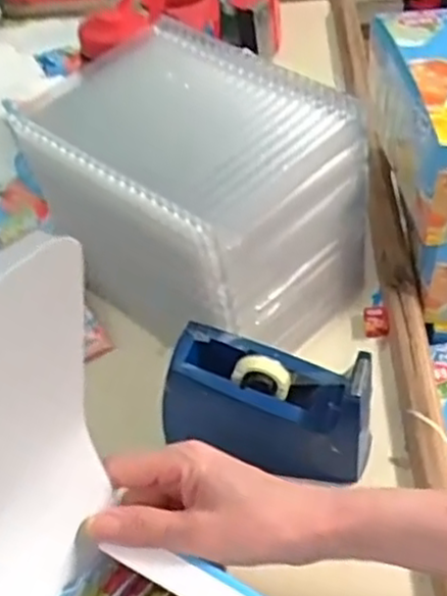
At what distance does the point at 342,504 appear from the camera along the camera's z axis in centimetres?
36.3

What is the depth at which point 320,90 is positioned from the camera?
51.2 centimetres

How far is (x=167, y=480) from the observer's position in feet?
1.268

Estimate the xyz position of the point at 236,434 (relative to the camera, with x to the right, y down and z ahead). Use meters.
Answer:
(0.009, 0.090, 0.485)

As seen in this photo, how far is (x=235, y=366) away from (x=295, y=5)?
0.637 m

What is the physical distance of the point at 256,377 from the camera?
466 mm

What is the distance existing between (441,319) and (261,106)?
0.223m

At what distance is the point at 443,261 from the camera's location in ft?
1.846

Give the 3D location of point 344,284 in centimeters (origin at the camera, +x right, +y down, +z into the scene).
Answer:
(9.5, -1.0, 58.1)

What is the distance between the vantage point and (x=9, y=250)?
63.1 cm

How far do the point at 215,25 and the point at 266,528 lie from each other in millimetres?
614

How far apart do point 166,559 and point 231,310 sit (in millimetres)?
166

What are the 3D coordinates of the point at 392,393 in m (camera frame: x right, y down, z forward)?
(0.123, 0.070, 0.528)

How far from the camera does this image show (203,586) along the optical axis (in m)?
0.358

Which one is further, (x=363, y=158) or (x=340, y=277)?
(x=340, y=277)

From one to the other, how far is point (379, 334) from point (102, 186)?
0.233 m

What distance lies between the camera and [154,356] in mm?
584

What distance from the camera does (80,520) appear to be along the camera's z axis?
0.380m

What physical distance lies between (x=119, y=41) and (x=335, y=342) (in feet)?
0.921
